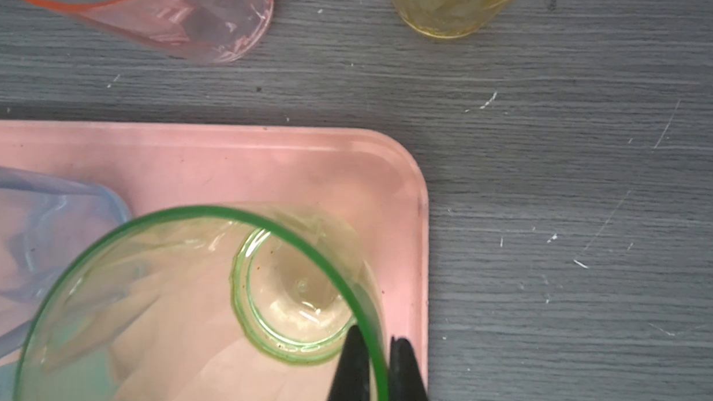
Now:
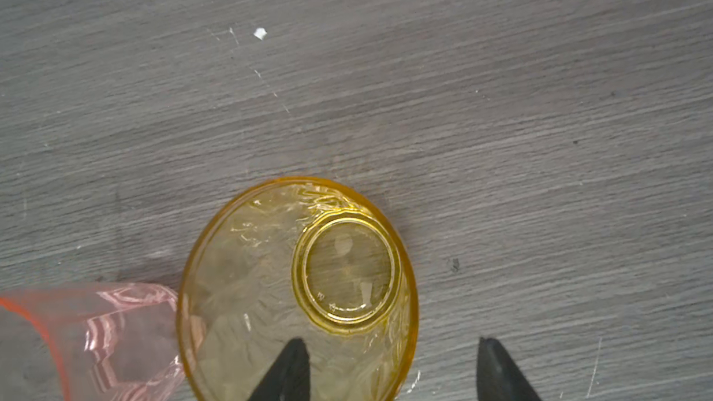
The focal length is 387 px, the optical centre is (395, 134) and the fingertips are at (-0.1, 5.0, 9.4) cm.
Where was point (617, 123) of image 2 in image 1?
out of view
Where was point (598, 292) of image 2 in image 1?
[687, 58]
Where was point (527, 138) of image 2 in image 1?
out of view
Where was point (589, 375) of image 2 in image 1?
[661, 129]
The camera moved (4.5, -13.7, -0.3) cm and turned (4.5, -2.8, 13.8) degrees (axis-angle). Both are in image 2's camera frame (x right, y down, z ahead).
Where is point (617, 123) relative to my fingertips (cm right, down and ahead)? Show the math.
Match in image 1: out of view, so can't triangulate
Depth by eye ≈ 21.8 cm
Right of the camera = (x − centre x) × depth ÷ focal length = (617 − 395) × 21.8 ÷ 387 = 12.5 cm
Down from the camera = (y − centre y) × depth ÷ focal length = (123 − 134) × 21.8 ÷ 387 = -0.6 cm
Offset = (right, down, depth) − fingertips = (12.5, -0.6, 21.8) − (-0.1, 5.0, 9.4) = (12.6, -5.6, 12.4) cm
Would the fingertips close on that exact spot? no
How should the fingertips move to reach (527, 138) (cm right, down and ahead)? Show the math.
Match in image 1: out of view, so can't triangulate
Depth by eye ≈ 22.2 cm
Right of the camera = (x − centre x) × depth ÷ focal length = (527 − 395) × 22.2 ÷ 387 = 7.6 cm
Down from the camera = (y − centre y) × depth ÷ focal length = (138 − 134) × 22.2 ÷ 387 = 0.2 cm
Offset = (right, down, depth) − fingertips = (7.6, 0.2, 22.2) − (-0.1, 5.0, 9.4) = (7.7, -4.8, 12.8) cm
Would the fingertips close on that exact spot? no
